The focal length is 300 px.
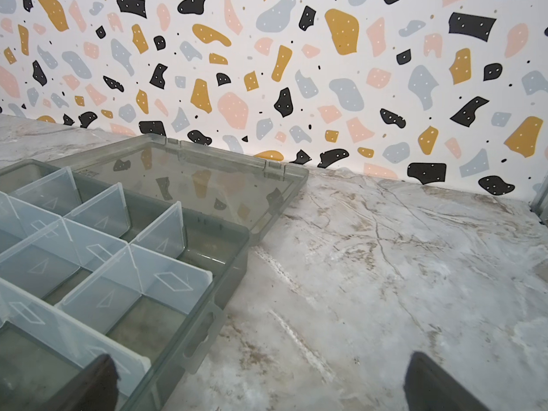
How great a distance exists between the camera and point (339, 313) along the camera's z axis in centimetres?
25.8

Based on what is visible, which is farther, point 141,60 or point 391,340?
point 141,60

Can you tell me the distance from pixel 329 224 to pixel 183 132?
34.9 centimetres

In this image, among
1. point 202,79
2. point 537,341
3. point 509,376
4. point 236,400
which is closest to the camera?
point 236,400

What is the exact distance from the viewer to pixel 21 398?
0.184 metres

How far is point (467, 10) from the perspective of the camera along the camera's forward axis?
381 mm

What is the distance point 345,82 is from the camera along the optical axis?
1.487 ft

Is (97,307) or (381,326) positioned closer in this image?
(97,307)

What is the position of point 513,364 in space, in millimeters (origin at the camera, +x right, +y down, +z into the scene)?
(181, 113, 233)

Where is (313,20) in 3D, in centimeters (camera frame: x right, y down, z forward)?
(5.5, -25.0, 42.5)

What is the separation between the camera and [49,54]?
0.542m

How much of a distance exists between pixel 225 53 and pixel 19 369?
446 millimetres

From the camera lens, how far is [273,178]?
0.427 meters

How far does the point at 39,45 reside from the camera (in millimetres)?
537

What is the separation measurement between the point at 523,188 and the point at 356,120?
270 mm

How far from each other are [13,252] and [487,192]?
59.7 centimetres

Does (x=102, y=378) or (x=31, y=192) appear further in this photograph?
(x=31, y=192)

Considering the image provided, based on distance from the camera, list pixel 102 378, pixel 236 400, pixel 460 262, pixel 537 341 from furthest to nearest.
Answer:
pixel 460 262 > pixel 537 341 > pixel 236 400 > pixel 102 378

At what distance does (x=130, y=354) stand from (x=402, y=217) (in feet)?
1.100

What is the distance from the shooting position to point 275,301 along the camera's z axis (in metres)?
0.263

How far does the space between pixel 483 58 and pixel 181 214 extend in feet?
1.412

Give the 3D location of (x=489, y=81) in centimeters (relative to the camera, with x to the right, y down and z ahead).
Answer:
(29.1, -15.8, 41.1)

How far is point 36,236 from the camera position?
0.226m
